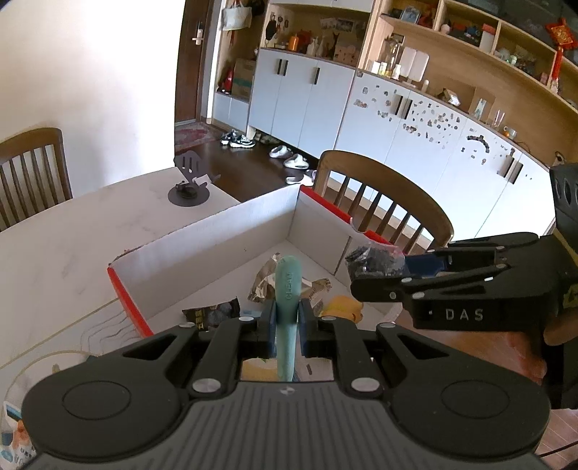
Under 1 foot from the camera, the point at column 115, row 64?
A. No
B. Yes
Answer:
A
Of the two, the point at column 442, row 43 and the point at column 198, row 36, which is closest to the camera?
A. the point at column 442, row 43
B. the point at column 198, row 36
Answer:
A
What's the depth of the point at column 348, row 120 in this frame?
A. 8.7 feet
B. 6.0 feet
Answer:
B
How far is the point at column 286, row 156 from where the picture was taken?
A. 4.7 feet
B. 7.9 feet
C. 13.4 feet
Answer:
B
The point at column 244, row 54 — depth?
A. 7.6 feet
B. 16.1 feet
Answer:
A
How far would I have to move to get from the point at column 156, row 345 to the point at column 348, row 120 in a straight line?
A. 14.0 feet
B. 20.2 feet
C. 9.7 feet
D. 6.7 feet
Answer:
D
